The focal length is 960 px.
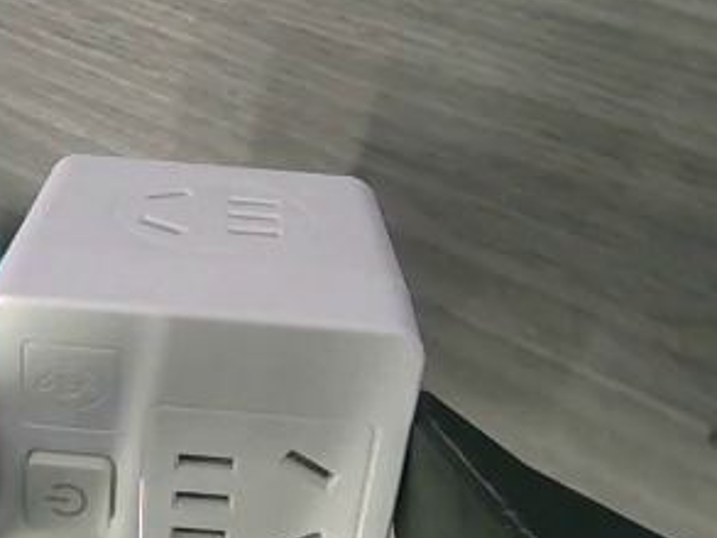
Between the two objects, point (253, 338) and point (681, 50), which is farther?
point (681, 50)

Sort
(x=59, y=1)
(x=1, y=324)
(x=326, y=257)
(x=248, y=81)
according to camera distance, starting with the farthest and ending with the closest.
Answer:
(x=59, y=1)
(x=248, y=81)
(x=326, y=257)
(x=1, y=324)

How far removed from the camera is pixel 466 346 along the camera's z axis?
0.20 meters

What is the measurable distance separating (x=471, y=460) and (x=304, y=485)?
0.03 meters

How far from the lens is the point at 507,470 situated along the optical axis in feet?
0.36

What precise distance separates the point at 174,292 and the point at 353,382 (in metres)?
0.03

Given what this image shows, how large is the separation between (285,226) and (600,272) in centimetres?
6.7

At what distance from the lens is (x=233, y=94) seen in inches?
8.72

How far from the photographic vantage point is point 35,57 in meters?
0.25

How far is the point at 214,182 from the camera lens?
161 millimetres

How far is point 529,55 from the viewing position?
18.6cm

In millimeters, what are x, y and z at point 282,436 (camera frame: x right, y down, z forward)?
(-10, 22, 127)

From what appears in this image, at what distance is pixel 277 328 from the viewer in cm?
12.2

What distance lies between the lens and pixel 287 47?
0.696 ft

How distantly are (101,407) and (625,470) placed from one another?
4.18 inches

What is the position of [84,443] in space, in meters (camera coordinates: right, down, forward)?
(-0.037, 0.024, 0.125)

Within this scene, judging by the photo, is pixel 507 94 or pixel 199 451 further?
pixel 507 94

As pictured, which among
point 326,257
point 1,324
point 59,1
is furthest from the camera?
point 59,1

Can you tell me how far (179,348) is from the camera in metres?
0.12

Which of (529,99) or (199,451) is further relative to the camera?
(529,99)

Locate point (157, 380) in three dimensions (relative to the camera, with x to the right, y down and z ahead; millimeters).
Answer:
(-26, 15, 123)

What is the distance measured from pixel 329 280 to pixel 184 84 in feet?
0.37
